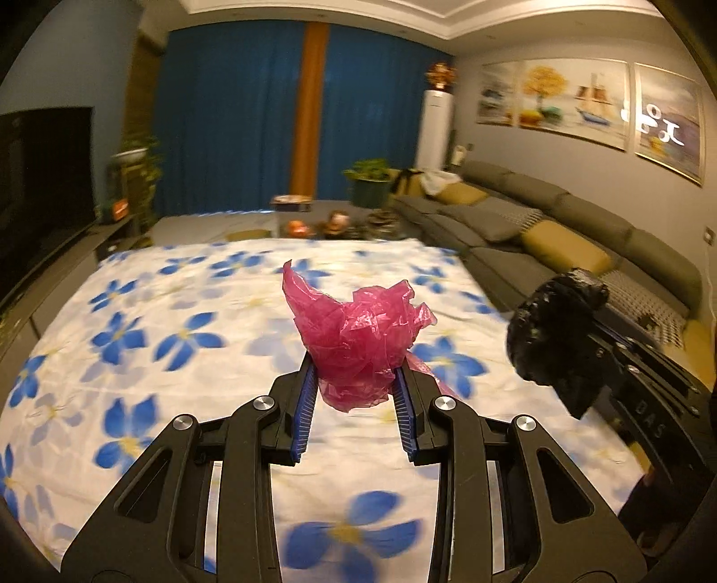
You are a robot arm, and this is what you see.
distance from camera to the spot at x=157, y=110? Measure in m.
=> The depth is 1.979 meters.
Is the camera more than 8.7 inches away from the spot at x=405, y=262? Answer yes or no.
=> yes
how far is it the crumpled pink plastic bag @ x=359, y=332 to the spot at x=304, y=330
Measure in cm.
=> About 2.1 centimeters.
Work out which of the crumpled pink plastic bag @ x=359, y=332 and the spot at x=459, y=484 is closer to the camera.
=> It looks like the spot at x=459, y=484 is nearer.
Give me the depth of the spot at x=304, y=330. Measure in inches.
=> That's 3.9 inches.
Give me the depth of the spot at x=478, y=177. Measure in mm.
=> The camera is 2414 millimeters from the spot at x=478, y=177.
